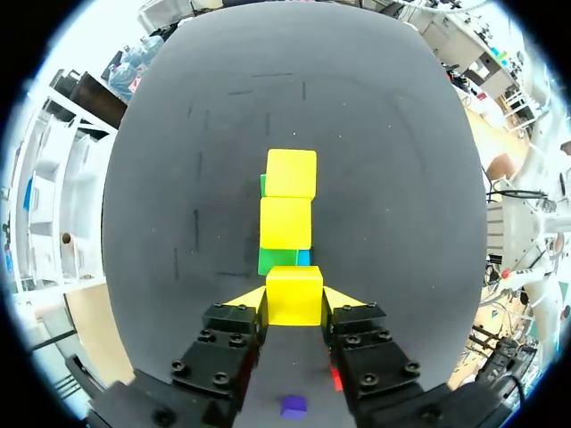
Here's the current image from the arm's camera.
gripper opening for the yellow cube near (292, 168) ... 3.1cm
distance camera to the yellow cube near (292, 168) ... 11.3cm
